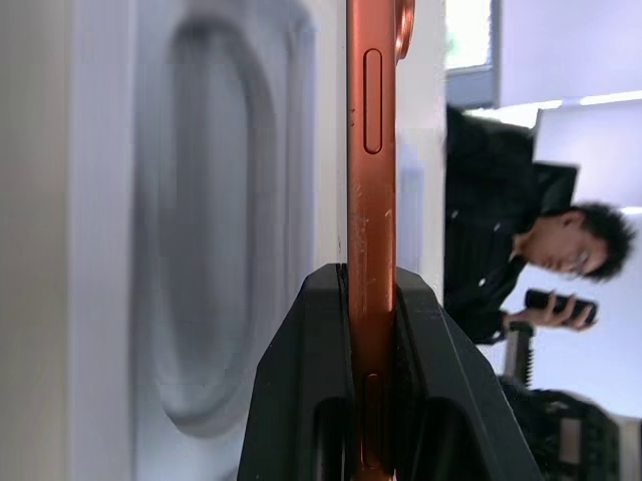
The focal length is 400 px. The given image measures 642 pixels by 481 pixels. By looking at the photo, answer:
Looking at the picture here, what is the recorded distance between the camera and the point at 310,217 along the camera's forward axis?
162mm

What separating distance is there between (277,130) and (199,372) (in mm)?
85

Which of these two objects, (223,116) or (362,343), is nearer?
(362,343)

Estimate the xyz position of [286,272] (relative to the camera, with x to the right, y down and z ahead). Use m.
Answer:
(-0.013, 0.011, 0.150)

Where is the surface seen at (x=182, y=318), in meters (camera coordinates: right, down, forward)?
(-0.036, 0.020, 0.103)

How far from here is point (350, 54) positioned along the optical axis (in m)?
0.069

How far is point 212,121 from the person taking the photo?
0.114m

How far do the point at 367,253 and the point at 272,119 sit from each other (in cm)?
8.7

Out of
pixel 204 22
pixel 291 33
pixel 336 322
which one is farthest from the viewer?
pixel 291 33

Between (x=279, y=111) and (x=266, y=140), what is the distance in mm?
14

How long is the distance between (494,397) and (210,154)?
94 millimetres

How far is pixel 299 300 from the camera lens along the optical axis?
0.077 m

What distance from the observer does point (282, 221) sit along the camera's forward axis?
147 millimetres

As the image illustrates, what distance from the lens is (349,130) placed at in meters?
0.069

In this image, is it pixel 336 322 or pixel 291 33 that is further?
pixel 291 33

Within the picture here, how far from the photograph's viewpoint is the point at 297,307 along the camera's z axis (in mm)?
75

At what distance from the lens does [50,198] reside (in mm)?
78
